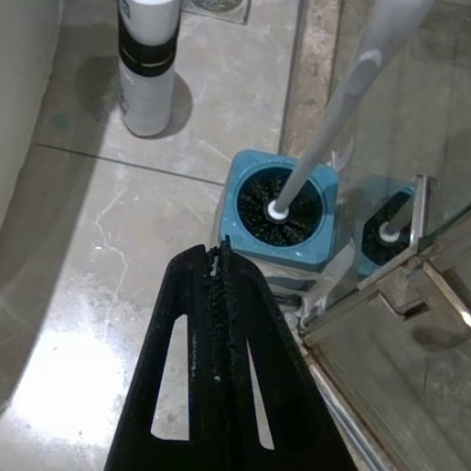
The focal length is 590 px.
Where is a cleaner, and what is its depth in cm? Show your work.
Position in the image: (148, 46)
Edge pixels: (119, 50), (176, 50)
Apparent size = 176 − 119 = 57 px
Physical size ≈ 5.5 cm
Distance = focal length × physical size ÷ apparent size = 590 × 5.5 ÷ 57 = 56.9 cm
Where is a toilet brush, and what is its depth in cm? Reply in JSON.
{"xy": [279, 208], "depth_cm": 52.2}
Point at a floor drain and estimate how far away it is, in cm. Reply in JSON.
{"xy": [226, 3], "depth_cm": 75.8}
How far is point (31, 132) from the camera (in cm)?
69.5
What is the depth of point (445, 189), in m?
0.336
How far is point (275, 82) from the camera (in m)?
0.745
